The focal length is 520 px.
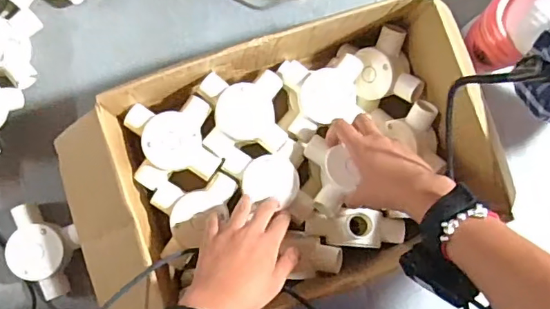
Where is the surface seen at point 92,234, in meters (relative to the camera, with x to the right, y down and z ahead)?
(-0.198, 0.086, 0.564)

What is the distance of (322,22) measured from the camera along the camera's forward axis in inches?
21.65

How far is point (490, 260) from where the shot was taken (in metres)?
0.397

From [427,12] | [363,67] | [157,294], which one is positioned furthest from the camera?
[363,67]

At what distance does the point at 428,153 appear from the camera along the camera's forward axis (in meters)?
0.616

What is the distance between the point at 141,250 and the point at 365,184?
9.17 inches

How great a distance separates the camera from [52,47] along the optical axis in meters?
0.651

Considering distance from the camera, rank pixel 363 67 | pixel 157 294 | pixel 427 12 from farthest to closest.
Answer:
pixel 363 67 > pixel 427 12 > pixel 157 294

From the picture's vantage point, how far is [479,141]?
0.554 meters

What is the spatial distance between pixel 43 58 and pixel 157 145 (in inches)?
8.09

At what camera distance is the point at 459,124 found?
56.7 cm

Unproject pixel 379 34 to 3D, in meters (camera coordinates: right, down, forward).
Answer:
(0.127, -0.146, 0.631)

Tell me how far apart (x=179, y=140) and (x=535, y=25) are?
43.5 cm

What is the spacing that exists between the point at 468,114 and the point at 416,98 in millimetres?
81

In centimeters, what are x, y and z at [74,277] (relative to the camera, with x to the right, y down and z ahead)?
(-24.4, 15.0, 63.4)

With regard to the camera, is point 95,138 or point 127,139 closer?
point 95,138

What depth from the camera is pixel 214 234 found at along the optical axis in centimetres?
50.8

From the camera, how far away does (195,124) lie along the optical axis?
0.590 meters

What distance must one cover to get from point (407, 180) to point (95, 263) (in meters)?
0.346

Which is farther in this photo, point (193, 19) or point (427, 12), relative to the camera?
point (193, 19)

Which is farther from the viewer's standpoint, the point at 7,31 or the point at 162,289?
the point at 7,31

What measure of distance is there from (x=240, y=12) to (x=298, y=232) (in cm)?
29.3

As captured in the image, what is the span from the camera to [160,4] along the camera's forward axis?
0.686 metres
